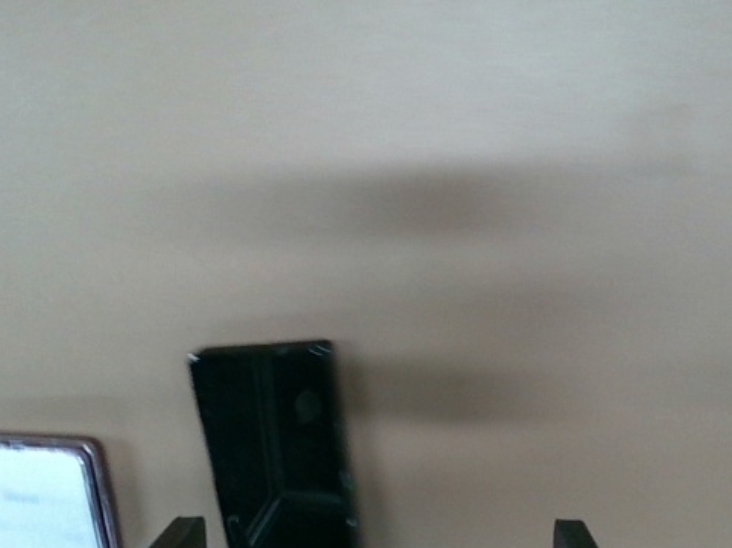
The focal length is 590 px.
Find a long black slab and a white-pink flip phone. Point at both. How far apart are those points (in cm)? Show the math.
Long black slab: pixel (278, 471), depth ≈ 30.0 cm
White-pink flip phone: pixel (31, 509), depth ≈ 32.2 cm
Gap across the image ≈ 14.5 cm
Depth gap = 32.2 − 30.0 = 2.2 cm
Distance = √(gap across the image² + depth gap²) = √(14.5² + 2.2²) = 14.7 cm
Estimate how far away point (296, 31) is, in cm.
23.9
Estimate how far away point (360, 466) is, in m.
0.307
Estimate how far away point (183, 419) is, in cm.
30.7
